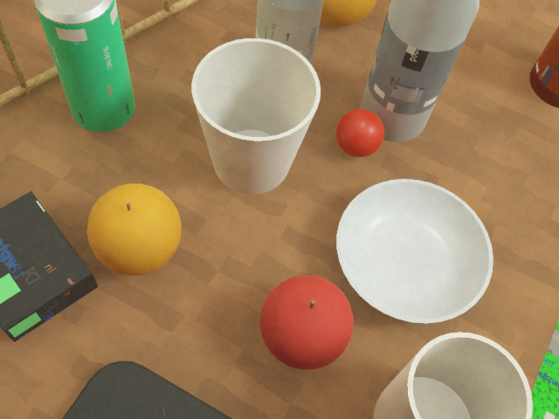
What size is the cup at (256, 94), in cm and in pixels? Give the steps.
Real size ≈ 11.2 cm
Opposite edges: (240, 39), (283, 179)
Apparent size = √((283 − 240)² + (179 − 39)²) = 146 px
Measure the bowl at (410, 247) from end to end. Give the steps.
Real size ≈ 11.7 cm
Opposite edges: (358, 195), (470, 306)
Apparent size = √((470 − 358)² + (306 − 195)²) = 158 px
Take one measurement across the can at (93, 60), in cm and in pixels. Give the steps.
Real size ≈ 5.0 cm
Opposite edges: (57, 68), (125, 55)
Apparent size = √((125 − 57)² + (68 − 55)²) = 69 px
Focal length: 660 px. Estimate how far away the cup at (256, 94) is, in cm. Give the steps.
Depth = focal length × real size ÷ apparent size = 660 × 11.2 ÷ 146 = 50.6 cm
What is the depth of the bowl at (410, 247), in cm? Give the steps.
Depth = focal length × real size ÷ apparent size = 660 × 11.7 ÷ 158 = 48.9 cm
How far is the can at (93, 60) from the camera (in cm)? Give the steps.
Depth = focal length × real size ÷ apparent size = 660 × 5.0 ÷ 69 = 47.8 cm
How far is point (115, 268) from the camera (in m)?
0.466
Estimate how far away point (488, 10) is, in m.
0.656
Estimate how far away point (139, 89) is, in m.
0.580
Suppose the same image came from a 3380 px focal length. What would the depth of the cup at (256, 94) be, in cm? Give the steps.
Depth = focal length × real size ÷ apparent size = 3380 × 11.2 ÷ 146 = 259.3 cm
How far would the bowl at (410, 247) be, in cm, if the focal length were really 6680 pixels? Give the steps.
Depth = focal length × real size ÷ apparent size = 6680 × 11.7 ÷ 158 = 494.7 cm
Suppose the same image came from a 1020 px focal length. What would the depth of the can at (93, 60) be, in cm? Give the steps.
Depth = focal length × real size ÷ apparent size = 1020 × 5.0 ÷ 69 = 73.9 cm
